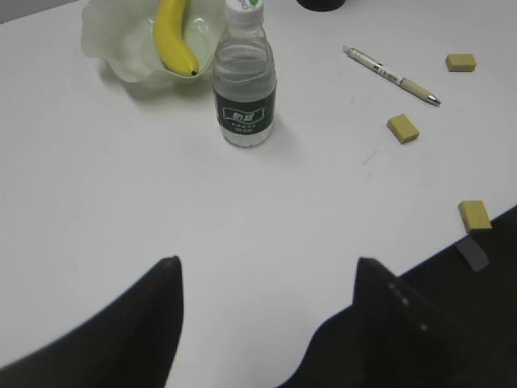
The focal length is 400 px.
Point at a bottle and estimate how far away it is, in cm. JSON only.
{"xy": [245, 76], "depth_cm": 36.3}
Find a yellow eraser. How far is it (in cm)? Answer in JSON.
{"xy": [472, 210], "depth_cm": 40.2}
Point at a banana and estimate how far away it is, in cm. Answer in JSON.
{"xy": [174, 52], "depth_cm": 46.8}
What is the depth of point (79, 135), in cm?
46.3
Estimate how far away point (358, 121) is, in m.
0.47
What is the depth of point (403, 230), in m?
0.40
